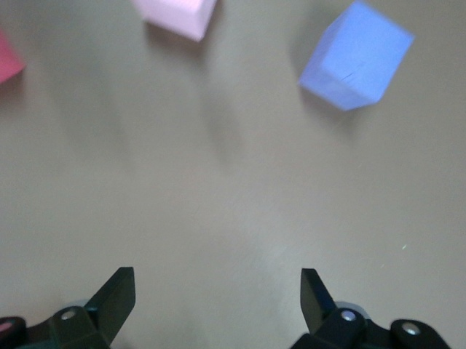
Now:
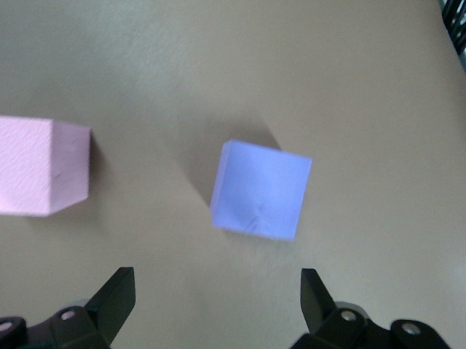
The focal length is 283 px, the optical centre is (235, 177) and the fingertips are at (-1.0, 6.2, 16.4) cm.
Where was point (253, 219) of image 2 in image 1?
[352, 73]
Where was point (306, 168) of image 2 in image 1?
[406, 42]
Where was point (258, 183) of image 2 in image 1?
[364, 43]
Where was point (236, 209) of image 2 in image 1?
[341, 59]
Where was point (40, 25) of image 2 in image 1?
out of view
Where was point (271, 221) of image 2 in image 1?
[366, 79]
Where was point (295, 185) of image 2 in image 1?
[393, 55]
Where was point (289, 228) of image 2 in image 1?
[378, 89]
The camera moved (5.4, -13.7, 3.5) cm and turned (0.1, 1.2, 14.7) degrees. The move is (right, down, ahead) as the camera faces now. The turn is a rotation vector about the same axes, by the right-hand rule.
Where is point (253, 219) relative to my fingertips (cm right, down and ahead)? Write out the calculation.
Same point in image 1: (352, 73)
Lens distortion: small
Corrected for the turn = (352, 73) rotated by (-0.1, -1.2, -14.7) degrees = (315, 49)
Shift in y = 49 - 219 = -170 px
Pixels from centre = 49 - 177 = -128 px
Depth = (focal length × move down - pixels from centre × move ahead) / shift = (283 × (-13.7) - (-128) × 3.5) / (-170) = (-3877.1 - (-448)) / (-170) = -3429.1 / (-170) = 20.2 cm
Right of the camera = (x - centre x) × depth / focal length = (253 - 235) × 20.2 / 283 = 1.3 cm
Down from the camera = (y - centre y) × depth / focal length = (219 - 177) × 20.2 / 283 = 3.0 cm
From the fingertips = (right, down, depth) - fingertips = (1.3, 3.0, 20.2) - (-1.0, 6.2, 16.4) = (2.3, -3.2, 3.8) cm
Between the fingers? no
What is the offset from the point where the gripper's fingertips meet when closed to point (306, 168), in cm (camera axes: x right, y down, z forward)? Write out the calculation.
Same point in image 1: (406, 42)
Lens distortion: small
Corrected for the turn = (406, 42) rotated by (-0.1, -1.2, -14.7) degrees = (359, 6)
Shift in y = 6 - 168 = -162 px
Pixels from centre = 6 - 177 = -171 px
Depth = (focal length × move down - pixels from centre × move ahead) / shift = (283 × (-13.7) - (-171) × 3.5) / (-162) = (-3877.1 - (-598.5)) / (-162) = -3278.6 / (-162) = 20.2 cm
Right of the camera = (x - centre x) × depth / focal length = (306 - 235) × 20.2 / 283 = 5.1 cm
Down from the camera = (y - centre y) × depth / focal length = (168 - 177) × 20.2 / 283 = -0.6 cm
From the fingertips = (right, down, depth) - fingertips = (5.1, -0.6, 20.2) - (-1.0, 6.2, 16.4) = (6.1, -6.8, 3.8) cm
Between the fingers? no
